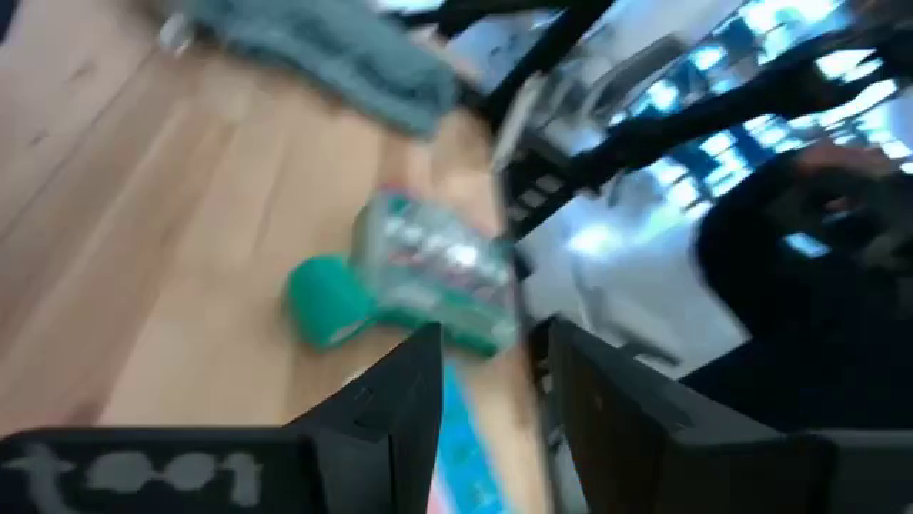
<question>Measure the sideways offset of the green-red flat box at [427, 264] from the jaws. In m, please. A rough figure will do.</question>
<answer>0.04 meters to the left.</answer>
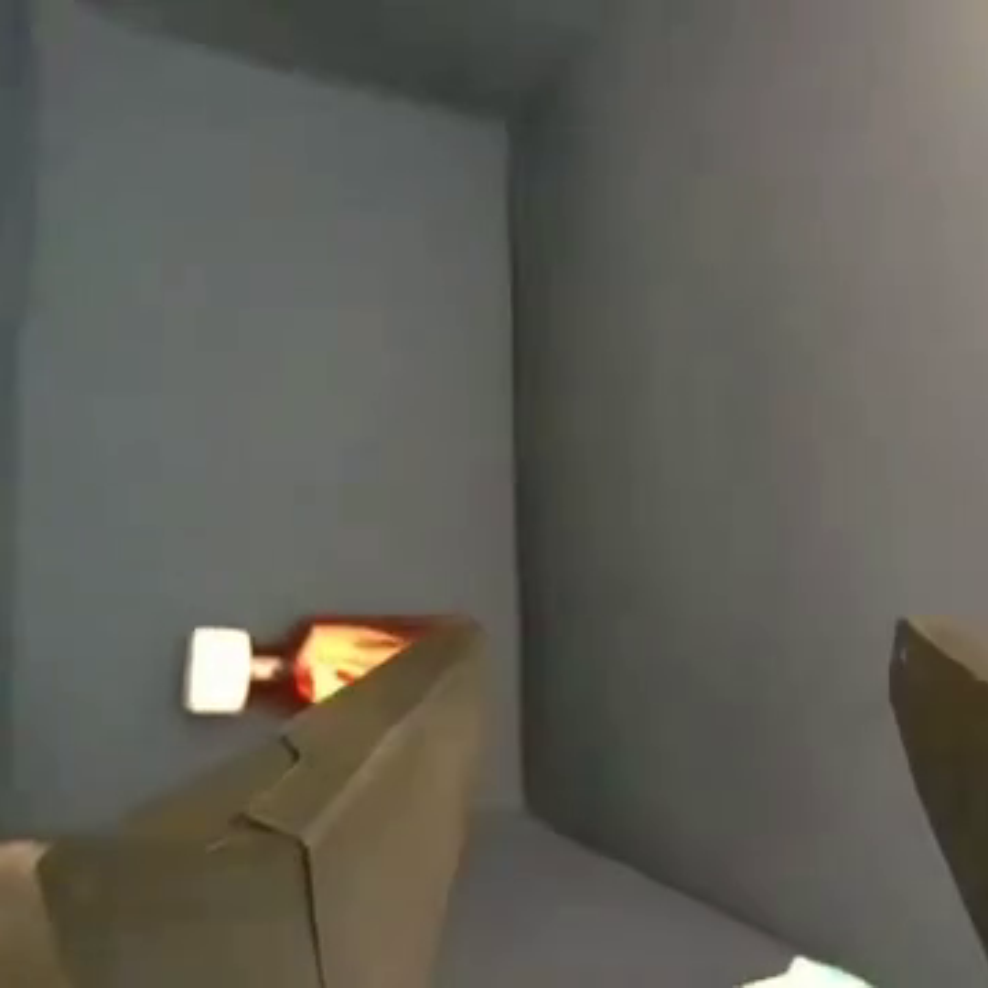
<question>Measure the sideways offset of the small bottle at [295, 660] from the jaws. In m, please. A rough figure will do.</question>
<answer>0.13 meters to the left.</answer>
